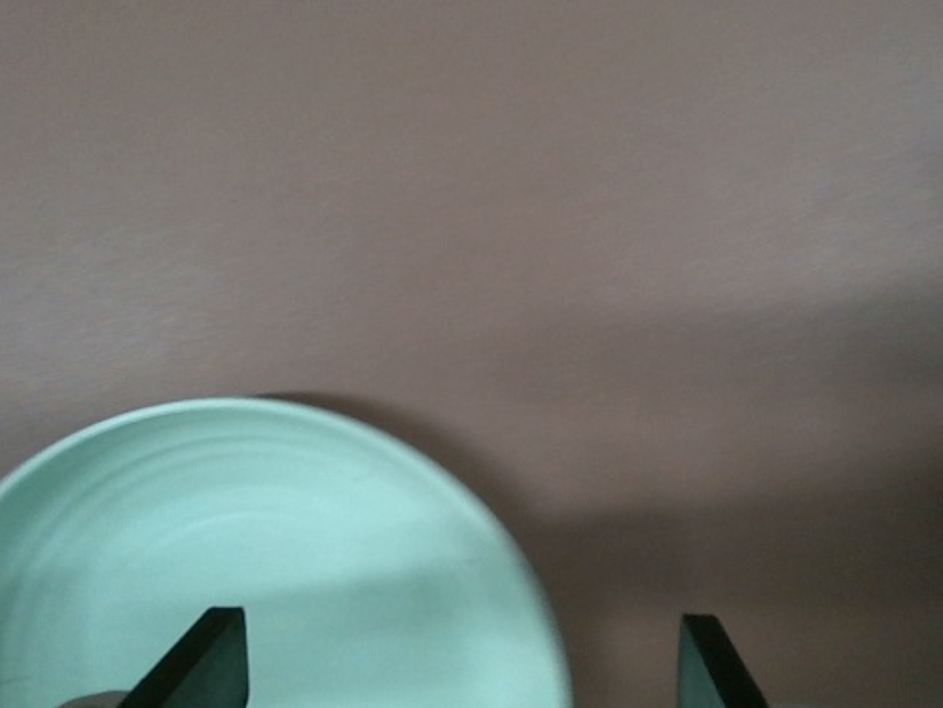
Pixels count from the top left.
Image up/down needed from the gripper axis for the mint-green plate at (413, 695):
down
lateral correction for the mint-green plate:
left
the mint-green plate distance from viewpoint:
237 millimeters
